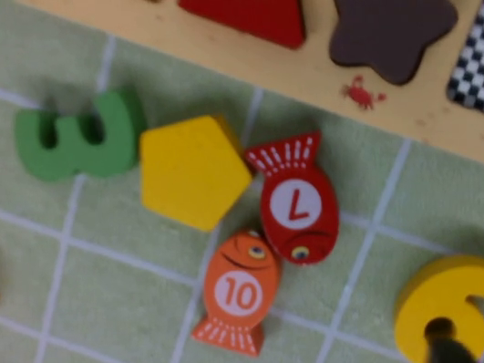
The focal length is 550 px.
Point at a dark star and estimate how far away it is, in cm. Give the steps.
Pixel: (384, 36)
Endpoints: (331, 42), (432, 42)
Size in pixels = 432 - 331 = 101 px
Physical size ~ 2.8 cm
Depth = focal length * physical size / size in pixels = 550 * 2.8 / 101 = 15.2 cm
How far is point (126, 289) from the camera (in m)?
0.194
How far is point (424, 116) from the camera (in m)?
0.161
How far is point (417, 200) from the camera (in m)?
0.172
